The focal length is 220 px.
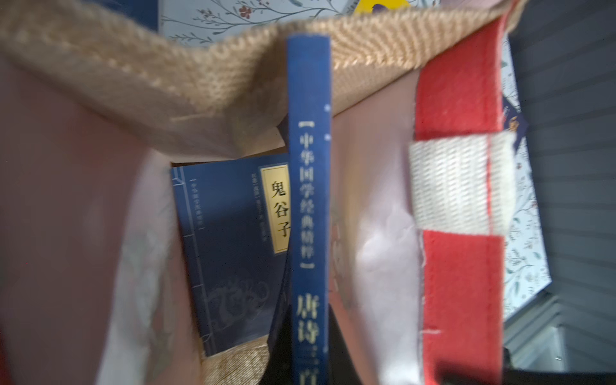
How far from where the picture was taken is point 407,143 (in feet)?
0.258

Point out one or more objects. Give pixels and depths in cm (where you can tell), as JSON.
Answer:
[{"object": "canvas bag", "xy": [133, 66], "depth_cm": 5.6}, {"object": "navy book", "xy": [310, 199]}]

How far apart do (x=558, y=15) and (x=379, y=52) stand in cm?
65.2

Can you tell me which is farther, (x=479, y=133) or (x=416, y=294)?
(x=416, y=294)

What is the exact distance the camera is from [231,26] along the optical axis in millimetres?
273

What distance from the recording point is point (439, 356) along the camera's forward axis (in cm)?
9.0

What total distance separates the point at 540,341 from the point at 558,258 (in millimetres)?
187

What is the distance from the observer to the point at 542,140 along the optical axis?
1.571ft

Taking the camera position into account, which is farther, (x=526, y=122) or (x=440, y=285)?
(x=526, y=122)

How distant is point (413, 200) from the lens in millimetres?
81

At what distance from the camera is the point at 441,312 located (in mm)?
86

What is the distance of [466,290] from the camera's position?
79 millimetres

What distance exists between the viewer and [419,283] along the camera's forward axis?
0.090m

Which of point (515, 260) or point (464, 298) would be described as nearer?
point (464, 298)

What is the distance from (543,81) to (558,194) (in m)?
0.232

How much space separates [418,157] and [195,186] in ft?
0.536

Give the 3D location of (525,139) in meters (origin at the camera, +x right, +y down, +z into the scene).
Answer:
(0.508, -0.116, 0.503)

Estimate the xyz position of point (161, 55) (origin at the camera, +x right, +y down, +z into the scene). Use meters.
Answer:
(-0.037, -0.032, 0.055)
